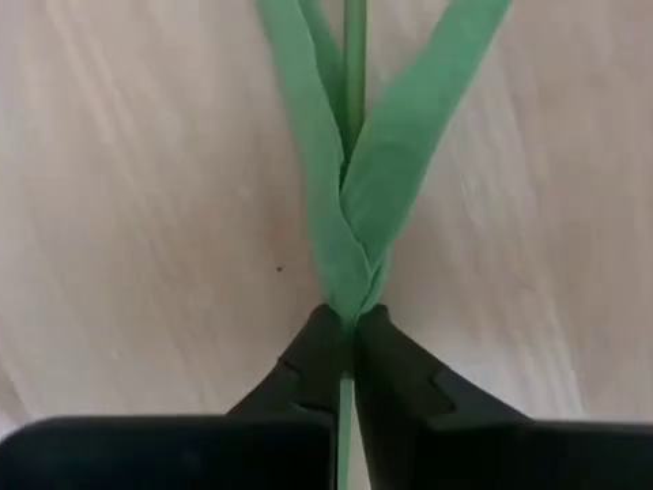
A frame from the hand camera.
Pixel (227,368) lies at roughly 10 cm from the camera.
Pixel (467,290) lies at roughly 10 cm from the camera.
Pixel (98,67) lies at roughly 8 cm from the camera.
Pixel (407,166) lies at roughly 9 cm from the camera.
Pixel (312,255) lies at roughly 9 cm from the camera.
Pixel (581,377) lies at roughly 10 cm from the camera.
